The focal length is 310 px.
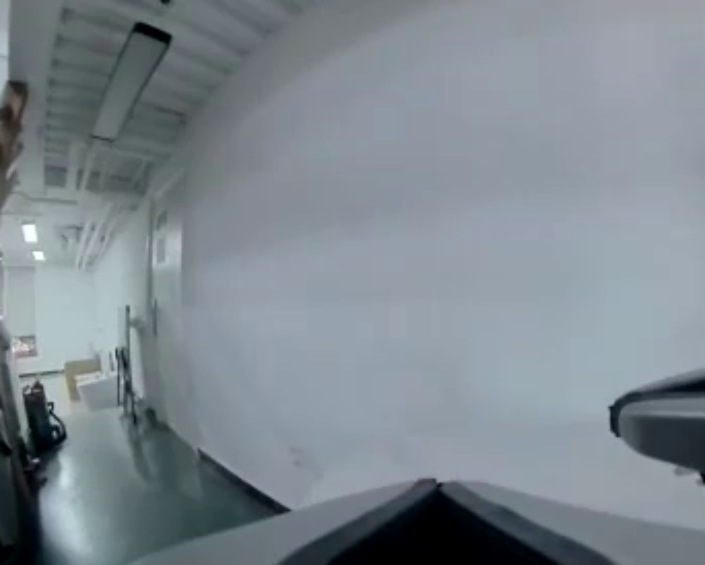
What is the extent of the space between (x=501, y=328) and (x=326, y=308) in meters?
0.661

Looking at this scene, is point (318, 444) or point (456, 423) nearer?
point (456, 423)

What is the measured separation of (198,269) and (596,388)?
2.184 meters

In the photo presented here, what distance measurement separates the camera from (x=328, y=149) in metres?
1.243

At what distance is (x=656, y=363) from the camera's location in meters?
0.452

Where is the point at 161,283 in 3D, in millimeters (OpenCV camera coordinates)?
(-1631, -28, 2604)

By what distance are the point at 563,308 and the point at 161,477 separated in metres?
2.502

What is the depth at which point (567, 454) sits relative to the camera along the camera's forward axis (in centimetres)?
55.7

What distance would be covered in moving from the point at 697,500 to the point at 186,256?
279.6cm

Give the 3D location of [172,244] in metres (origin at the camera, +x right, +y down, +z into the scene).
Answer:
(-1.441, -0.326, 2.460)

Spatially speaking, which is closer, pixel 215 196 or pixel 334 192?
pixel 334 192

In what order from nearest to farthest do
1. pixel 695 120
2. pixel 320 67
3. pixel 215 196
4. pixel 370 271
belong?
pixel 695 120, pixel 370 271, pixel 320 67, pixel 215 196

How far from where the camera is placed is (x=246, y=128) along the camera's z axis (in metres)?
1.754

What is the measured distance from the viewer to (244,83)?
187.4 cm

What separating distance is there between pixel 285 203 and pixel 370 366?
818 mm

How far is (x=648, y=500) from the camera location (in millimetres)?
392

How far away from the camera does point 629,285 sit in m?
0.515

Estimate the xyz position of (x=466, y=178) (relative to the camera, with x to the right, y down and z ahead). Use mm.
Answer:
(309, -304, 828)

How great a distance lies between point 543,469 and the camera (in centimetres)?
59.6

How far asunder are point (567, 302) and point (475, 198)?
378mm

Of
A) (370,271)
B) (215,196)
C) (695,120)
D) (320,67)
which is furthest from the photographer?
(215,196)

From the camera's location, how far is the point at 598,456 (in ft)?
1.647

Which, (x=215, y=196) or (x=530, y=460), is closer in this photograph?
(x=530, y=460)
